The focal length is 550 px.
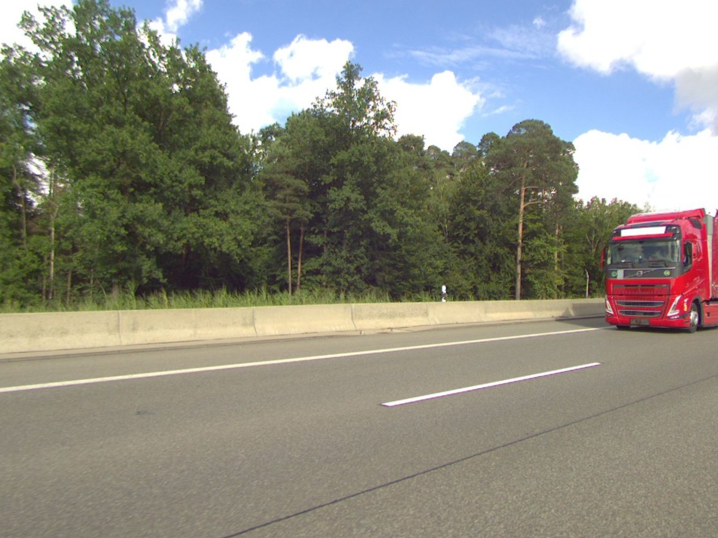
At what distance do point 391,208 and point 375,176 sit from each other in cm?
297

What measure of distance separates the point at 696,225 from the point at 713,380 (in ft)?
38.2

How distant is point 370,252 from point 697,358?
129ft

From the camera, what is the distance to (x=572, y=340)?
48.2 feet

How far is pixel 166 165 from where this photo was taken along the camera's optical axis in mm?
28701

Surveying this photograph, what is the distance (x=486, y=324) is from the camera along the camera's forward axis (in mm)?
19950

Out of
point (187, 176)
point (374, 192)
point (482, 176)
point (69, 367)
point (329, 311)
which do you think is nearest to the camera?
point (69, 367)

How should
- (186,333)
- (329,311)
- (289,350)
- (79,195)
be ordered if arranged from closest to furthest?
(289,350) < (186,333) < (329,311) < (79,195)

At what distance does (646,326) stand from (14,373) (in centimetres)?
1865

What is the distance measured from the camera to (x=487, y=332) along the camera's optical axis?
16.7 m

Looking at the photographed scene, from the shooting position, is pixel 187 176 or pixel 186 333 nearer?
pixel 186 333

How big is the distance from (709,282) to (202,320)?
16535 millimetres

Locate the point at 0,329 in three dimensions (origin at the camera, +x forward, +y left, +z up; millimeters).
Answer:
(10308, 6934, -1123)

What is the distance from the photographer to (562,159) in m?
64.7

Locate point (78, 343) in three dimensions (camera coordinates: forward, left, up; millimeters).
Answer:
(11137, 5826, -1495)

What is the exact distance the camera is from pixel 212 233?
28.4 meters

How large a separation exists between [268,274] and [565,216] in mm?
34497

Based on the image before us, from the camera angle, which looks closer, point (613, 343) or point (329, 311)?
point (613, 343)

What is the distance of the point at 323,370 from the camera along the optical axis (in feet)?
30.3

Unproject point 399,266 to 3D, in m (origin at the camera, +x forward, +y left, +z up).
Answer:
(57.59, -4.13, 0.19)

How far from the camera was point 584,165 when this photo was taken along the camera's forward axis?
77.9 meters

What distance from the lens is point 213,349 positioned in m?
11.8
